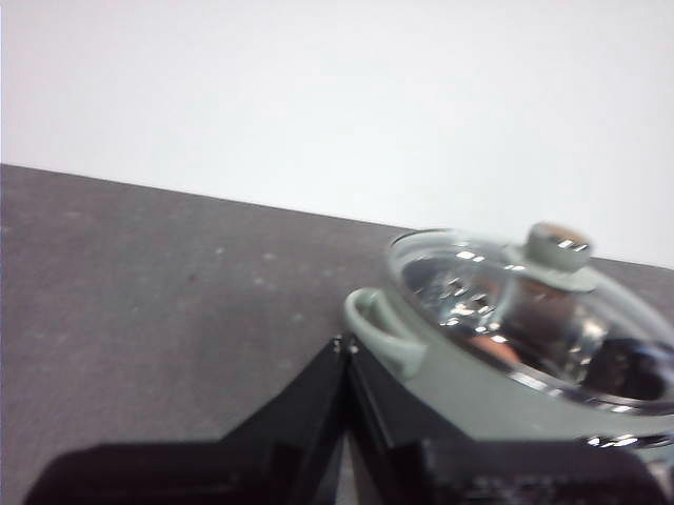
Calculate the distance from the point at <261, 438> to the steamer near <474, 390>. Use centimeters. Leave out the unit.
23.5
Calculate the distance from the point at <24, 69> to the point at <413, 400>. Use centimeters. Leave out the unit.
79.4
Calculate the distance from the point at <565, 296> to the point at <649, 44>. Use centimeters. Leave out the unit.
75.4
Calculate the distance from the point at <10, 142> to the point at <179, 233>. Use centimeters. Leave out the unit.
30.4
How far back from the lens is the steamer near <474, 390> (centimeters)? Leave out the unit.
28.9
Distance of the point at <10, 142> from the lens (centimeters)? Leave out the unit.
70.8
Looking at this photo, what's the depth of the point at <24, 69> (centimeters)? Leave out the unit.
67.1
Need depth of the point at <649, 44> from the camera. Use centimeters. Leave out the unit.
85.5
